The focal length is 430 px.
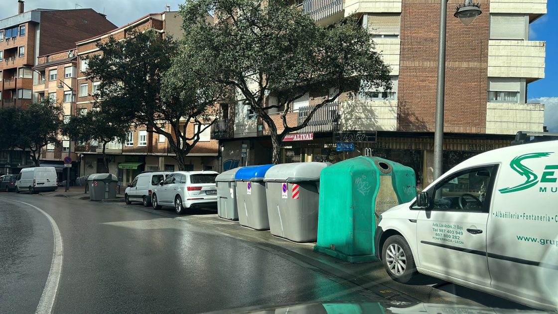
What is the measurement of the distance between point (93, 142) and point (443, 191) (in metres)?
44.7

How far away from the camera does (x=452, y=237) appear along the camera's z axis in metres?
5.38

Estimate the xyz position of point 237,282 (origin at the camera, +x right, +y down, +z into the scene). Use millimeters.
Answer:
(-606, 1832, 6258)

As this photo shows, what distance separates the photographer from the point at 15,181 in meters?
38.0

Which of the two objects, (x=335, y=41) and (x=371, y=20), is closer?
(x=335, y=41)

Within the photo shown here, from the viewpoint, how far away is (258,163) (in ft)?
86.8

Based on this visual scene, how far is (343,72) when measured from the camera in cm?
1544

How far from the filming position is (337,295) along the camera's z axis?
5.70 metres

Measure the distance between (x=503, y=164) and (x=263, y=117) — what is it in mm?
11735

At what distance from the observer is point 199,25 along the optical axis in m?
14.9

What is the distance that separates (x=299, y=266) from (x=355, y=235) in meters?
1.15

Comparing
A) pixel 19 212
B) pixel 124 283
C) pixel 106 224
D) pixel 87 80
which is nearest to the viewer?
pixel 124 283

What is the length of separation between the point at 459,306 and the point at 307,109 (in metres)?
18.6

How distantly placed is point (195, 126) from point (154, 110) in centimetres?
1195

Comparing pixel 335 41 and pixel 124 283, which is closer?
pixel 124 283

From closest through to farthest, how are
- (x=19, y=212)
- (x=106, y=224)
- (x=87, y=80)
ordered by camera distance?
(x=106, y=224) < (x=19, y=212) < (x=87, y=80)

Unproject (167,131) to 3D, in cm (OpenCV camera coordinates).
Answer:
(-974, -223, 3741)

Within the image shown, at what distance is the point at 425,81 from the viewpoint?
62.1 feet

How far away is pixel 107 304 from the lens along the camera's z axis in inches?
205

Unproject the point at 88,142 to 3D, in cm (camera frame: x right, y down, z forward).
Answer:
(-1996, -149, 4512)

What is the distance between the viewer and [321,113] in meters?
20.6

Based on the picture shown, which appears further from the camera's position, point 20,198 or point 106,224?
point 20,198

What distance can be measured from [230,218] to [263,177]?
3.38 metres
